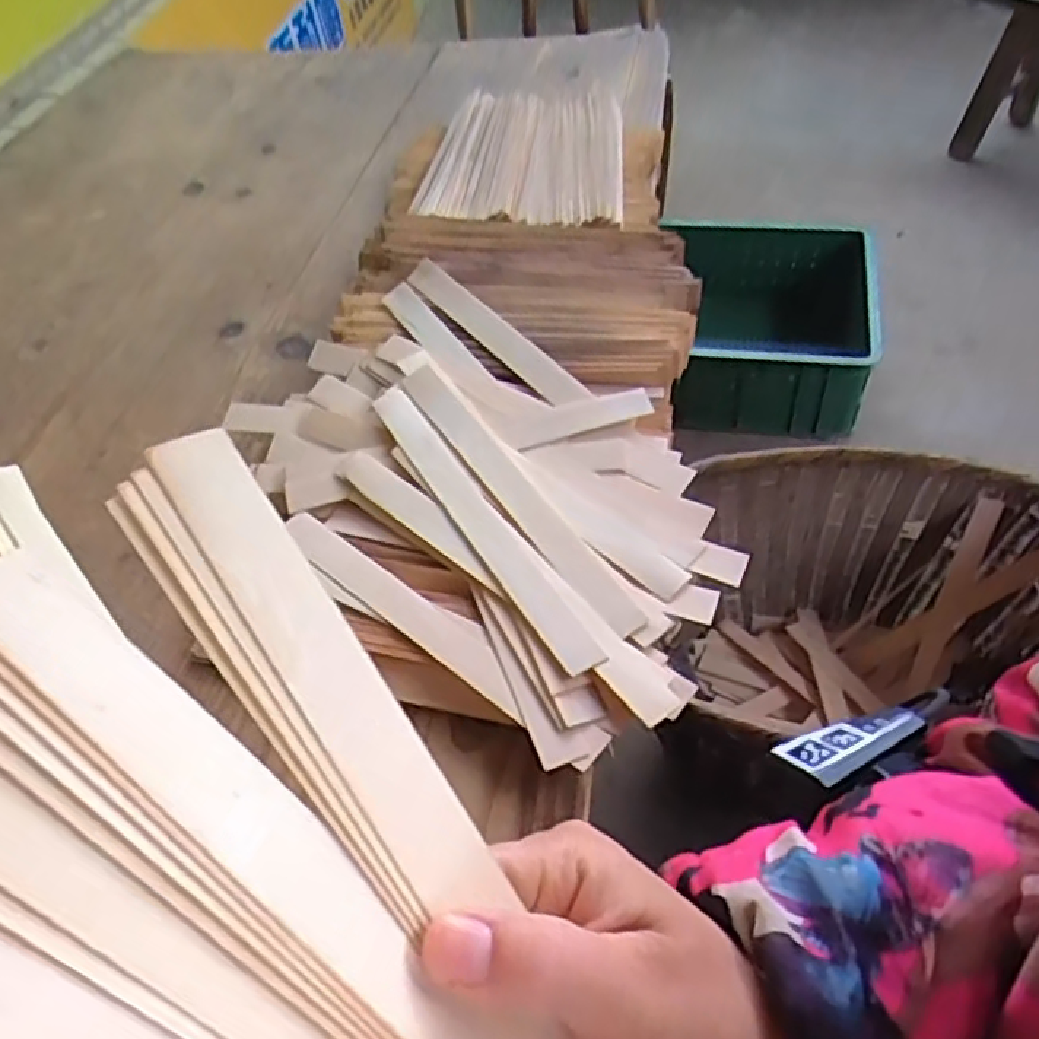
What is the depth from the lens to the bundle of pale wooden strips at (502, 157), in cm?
79.5
